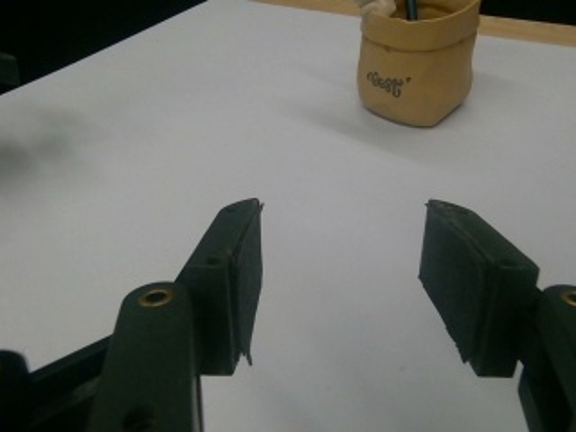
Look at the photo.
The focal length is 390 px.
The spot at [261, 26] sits 50.2 centimeters from the camera.
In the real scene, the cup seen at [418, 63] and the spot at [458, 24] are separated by 3.1 centimeters, point to point.
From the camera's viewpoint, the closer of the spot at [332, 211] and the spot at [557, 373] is the spot at [557, 373].
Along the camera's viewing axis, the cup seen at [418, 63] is 24.9 centimeters out.
